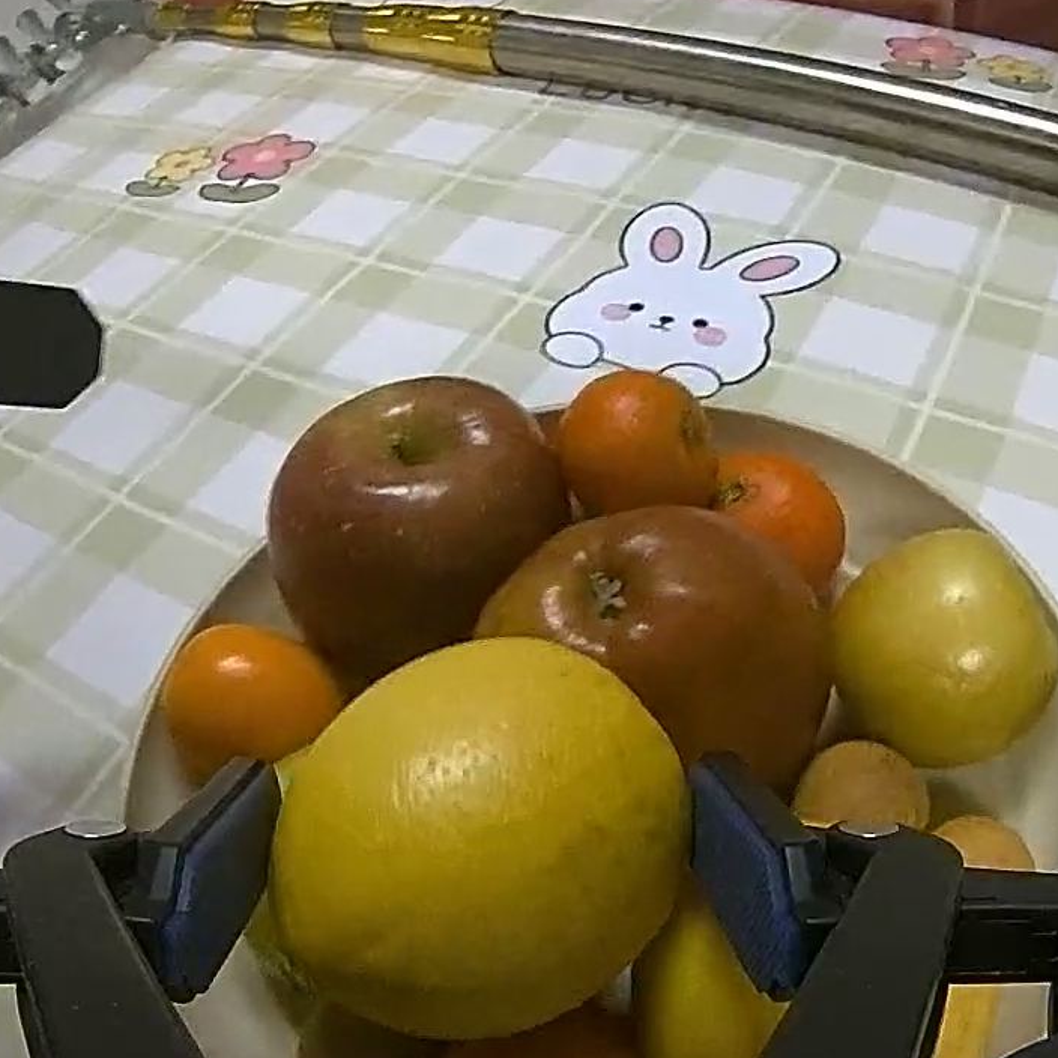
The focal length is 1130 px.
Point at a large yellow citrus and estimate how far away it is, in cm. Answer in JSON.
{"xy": [480, 836], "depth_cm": 12.0}
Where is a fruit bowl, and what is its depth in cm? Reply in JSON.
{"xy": [1048, 788], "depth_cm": 20.1}
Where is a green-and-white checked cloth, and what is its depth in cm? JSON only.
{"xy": [1040, 367], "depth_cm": 30.7}
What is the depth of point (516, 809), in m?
0.121
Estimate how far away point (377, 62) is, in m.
0.517
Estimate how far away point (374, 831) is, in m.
0.122
